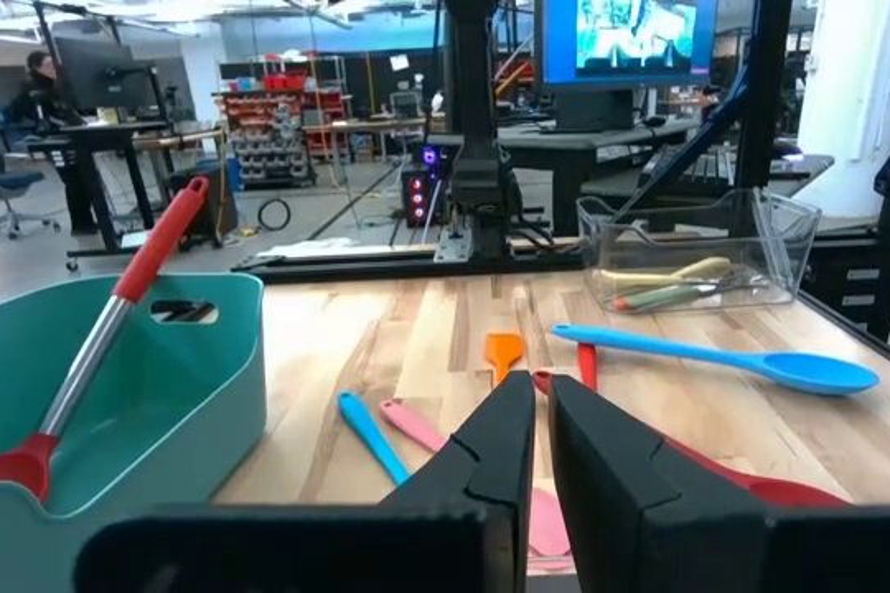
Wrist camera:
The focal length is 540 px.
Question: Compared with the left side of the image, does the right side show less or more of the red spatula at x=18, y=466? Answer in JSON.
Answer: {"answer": "less"}

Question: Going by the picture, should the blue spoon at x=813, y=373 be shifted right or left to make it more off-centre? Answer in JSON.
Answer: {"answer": "right"}

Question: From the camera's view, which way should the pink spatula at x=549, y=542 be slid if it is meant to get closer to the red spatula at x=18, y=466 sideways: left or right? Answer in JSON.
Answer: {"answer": "left"}

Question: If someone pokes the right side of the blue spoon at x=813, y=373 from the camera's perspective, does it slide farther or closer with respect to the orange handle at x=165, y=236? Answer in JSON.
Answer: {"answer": "closer"}

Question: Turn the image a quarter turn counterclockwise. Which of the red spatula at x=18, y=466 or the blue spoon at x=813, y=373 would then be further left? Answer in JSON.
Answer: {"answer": "the blue spoon"}

